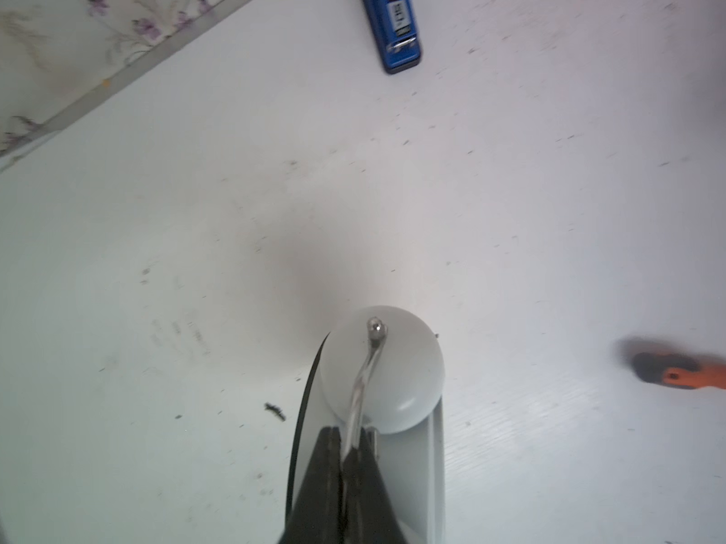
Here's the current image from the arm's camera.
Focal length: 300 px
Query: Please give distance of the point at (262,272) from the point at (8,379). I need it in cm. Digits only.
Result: 31.0
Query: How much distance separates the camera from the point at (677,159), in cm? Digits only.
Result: 27.8
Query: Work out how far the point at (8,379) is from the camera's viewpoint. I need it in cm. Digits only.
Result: 31.2
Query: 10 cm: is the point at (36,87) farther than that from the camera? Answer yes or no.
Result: Yes.
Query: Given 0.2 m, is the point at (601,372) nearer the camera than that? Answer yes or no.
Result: No.
